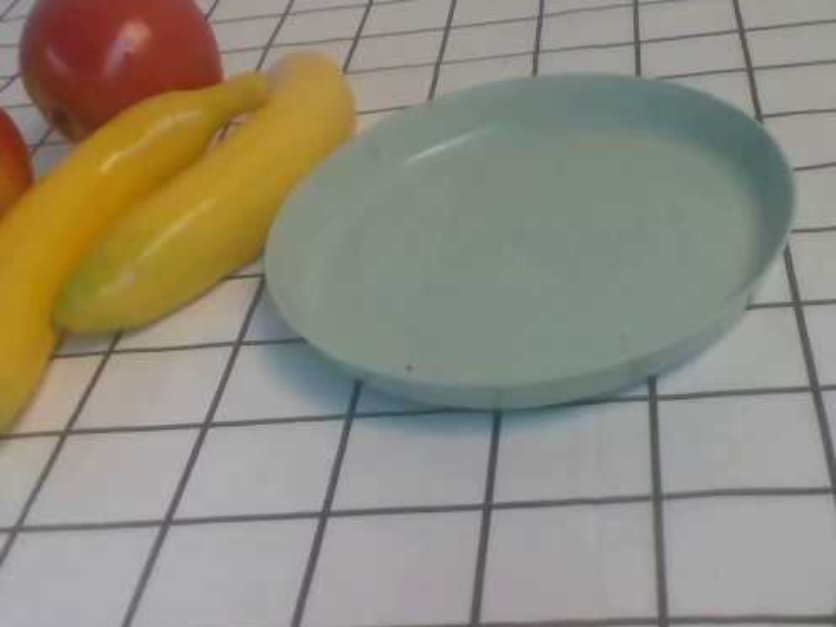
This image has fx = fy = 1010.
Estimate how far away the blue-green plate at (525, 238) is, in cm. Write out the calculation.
Actual size ~ 18.2 cm
Edge pixels: (267, 275), (792, 209)
Size in the image = sqrt((792 - 267)**2 + (275 - 209)**2) = 529 px
Distance = focal length * actual size / size in the image = 1010 * 18.2 / 529 = 34.7 cm
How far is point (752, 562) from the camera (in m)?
0.27
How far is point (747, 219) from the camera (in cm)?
36.2
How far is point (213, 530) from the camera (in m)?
0.30
